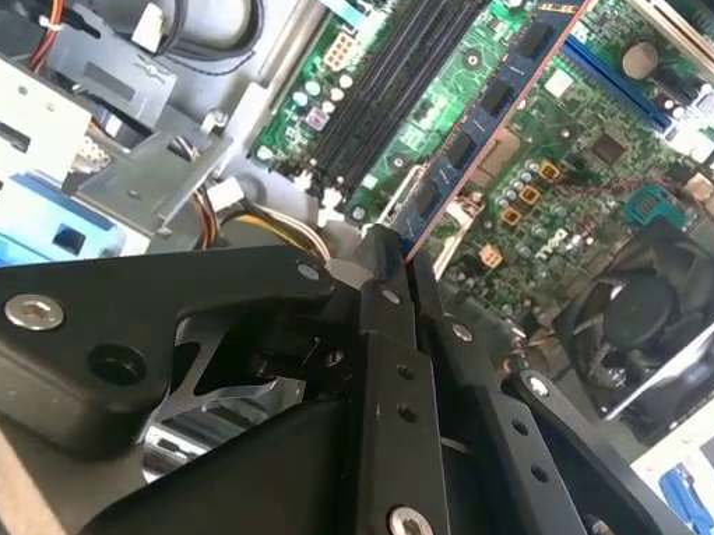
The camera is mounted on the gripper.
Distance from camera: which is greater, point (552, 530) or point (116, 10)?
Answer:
point (116, 10)
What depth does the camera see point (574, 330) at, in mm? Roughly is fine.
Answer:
329 mm
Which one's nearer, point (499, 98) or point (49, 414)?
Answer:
point (49, 414)
